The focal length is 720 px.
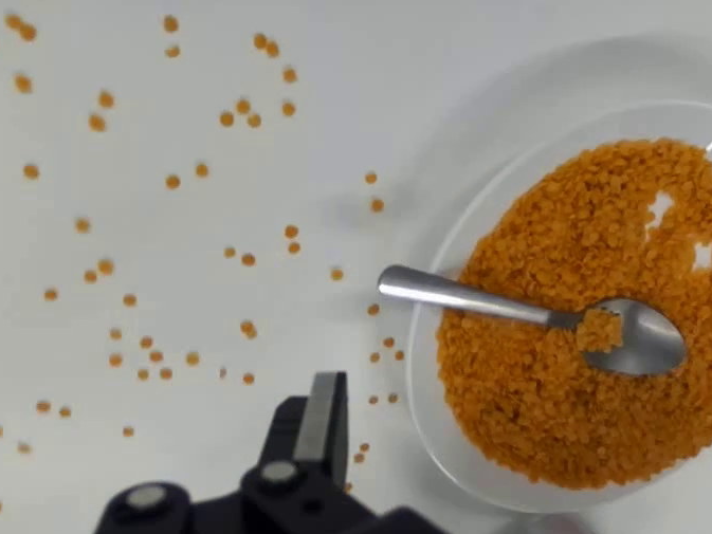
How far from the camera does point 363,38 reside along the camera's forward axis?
0.24m

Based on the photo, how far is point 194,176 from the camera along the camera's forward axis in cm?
24.0

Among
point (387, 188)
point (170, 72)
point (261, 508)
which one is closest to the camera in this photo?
point (261, 508)

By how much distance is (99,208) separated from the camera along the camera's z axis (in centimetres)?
23.7

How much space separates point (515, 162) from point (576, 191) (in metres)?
0.03

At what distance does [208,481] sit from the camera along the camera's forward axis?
0.29 m

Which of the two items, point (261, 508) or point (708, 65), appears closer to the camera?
point (261, 508)

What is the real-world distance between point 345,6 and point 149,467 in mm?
182

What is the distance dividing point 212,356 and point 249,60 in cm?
10.5

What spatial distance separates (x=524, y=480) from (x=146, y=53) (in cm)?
23.0

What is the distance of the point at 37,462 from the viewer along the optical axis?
10.49 inches

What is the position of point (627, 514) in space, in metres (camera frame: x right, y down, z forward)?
(0.142, 0.129, 0.364)

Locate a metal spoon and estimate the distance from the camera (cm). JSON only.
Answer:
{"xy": [474, 299], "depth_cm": 27.0}

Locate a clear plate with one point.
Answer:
(426, 404)

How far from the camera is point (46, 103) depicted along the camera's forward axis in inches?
8.73

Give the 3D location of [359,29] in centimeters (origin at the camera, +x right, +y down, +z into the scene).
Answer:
(0.1, -7.5, 23.5)

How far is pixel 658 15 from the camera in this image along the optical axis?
261mm

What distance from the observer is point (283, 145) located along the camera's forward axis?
0.800 ft

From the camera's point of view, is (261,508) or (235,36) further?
(235,36)
